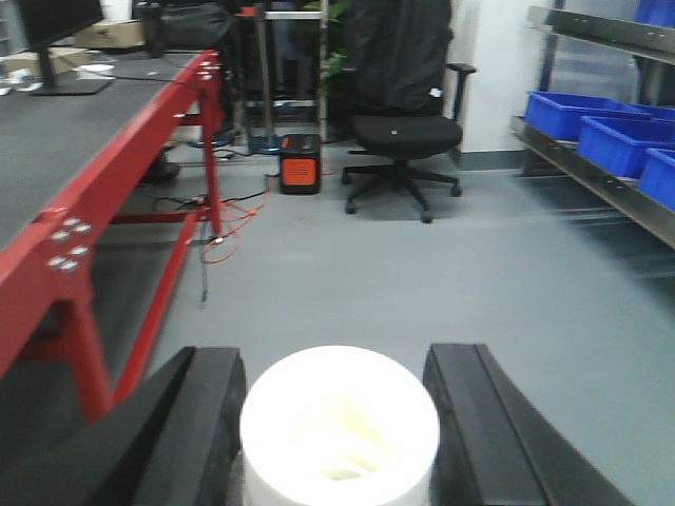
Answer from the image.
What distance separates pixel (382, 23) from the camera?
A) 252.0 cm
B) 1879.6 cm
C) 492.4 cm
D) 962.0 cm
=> A
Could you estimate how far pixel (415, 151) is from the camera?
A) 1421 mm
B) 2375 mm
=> B
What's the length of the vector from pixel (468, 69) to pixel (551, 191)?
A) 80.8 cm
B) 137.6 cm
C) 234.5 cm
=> A
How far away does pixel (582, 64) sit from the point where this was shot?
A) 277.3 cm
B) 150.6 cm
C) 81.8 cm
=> A
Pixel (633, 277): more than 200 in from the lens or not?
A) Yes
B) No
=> B
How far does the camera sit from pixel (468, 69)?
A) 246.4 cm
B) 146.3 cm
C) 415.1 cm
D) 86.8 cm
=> A
